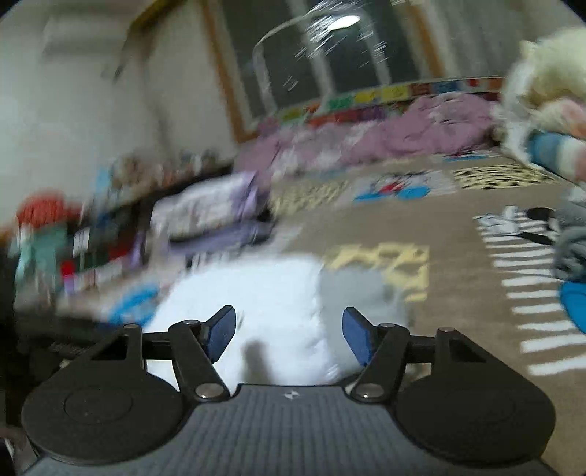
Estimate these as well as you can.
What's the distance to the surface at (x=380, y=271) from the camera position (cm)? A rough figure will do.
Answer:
The camera is 29 cm from the surface at (x=380, y=271).
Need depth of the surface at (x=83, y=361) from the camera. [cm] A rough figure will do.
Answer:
It's 5 cm away.
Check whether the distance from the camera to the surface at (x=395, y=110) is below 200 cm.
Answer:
yes
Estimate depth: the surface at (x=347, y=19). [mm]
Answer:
About 1221 mm from the camera.
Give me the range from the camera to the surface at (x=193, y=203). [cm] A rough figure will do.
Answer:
54 cm from the camera.
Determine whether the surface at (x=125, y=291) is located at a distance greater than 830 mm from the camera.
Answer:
no
